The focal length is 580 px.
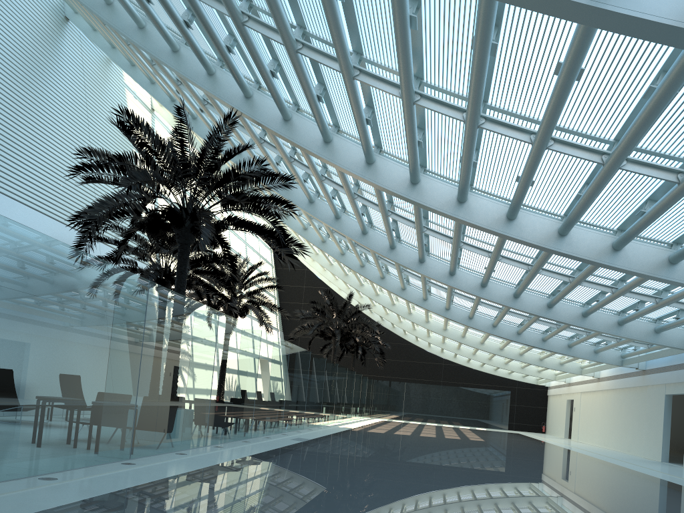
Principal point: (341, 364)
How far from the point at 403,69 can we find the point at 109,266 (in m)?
4.49

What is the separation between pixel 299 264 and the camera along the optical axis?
142ft

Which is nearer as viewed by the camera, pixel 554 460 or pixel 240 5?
pixel 240 5

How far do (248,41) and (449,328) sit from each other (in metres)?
21.1

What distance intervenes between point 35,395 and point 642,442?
68.6 ft

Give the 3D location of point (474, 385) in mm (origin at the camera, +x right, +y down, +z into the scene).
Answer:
(9277, 1414, 40745)

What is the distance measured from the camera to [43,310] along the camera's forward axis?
6.38 metres

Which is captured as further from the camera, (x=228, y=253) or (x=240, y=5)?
(x=228, y=253)

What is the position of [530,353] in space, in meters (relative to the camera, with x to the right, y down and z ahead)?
(9.09, -0.54, 28.06)

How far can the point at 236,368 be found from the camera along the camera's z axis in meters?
12.6

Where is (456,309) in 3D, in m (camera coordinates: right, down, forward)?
(4.47, -2.16, 22.73)

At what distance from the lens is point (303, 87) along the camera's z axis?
9367 mm

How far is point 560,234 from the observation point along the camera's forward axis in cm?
1047

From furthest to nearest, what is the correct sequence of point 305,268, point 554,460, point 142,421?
point 305,268 > point 554,460 > point 142,421

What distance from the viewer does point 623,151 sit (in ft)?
23.1

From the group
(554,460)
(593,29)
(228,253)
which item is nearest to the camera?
(593,29)

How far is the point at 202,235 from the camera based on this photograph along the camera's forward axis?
10702 millimetres

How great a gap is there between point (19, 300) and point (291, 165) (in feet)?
33.4

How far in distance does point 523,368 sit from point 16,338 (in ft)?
102

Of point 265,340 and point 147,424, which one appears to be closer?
point 147,424

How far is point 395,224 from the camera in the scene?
1568 centimetres

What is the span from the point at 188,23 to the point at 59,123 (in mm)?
10085

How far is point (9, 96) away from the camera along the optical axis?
16.0 metres
